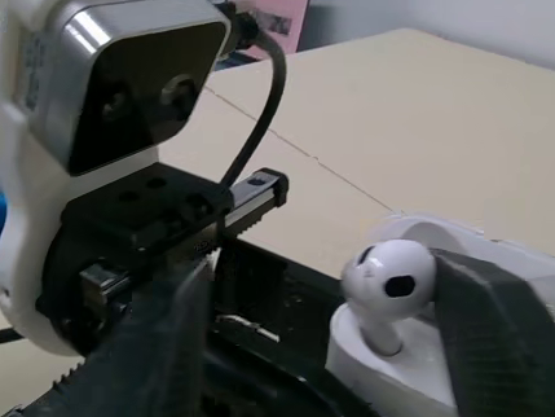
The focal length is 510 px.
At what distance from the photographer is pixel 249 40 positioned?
0.154 metres

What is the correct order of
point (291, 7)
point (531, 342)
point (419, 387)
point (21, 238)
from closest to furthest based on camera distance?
point (531, 342) → point (419, 387) → point (21, 238) → point (291, 7)

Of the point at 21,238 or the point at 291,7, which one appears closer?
the point at 21,238

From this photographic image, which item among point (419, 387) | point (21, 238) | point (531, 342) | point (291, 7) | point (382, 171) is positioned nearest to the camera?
point (531, 342)

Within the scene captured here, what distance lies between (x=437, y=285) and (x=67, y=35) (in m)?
0.087

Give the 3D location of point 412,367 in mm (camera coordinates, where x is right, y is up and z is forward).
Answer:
(26, -31, 98)

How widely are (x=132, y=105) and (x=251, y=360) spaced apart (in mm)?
66

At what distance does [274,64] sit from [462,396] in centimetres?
13.3

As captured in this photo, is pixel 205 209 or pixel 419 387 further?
pixel 205 209

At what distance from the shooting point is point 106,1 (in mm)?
104

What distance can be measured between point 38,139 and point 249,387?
0.251 feet

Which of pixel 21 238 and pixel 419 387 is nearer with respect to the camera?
pixel 419 387

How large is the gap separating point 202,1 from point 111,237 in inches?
2.44

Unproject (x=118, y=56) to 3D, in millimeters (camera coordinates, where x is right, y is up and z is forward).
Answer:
(-33, 31, 105)

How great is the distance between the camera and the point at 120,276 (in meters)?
0.122

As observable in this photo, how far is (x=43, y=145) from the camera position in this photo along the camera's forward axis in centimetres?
12.1

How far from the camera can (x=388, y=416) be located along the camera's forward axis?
0.100 m

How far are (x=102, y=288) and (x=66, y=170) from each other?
1.19 inches

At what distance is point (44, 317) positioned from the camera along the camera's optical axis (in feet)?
0.462

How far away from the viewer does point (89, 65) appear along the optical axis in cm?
10.1

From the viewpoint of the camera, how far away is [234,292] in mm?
155

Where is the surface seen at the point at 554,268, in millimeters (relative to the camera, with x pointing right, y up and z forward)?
(54, -12, 97)

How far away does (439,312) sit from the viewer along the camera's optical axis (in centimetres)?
9.5
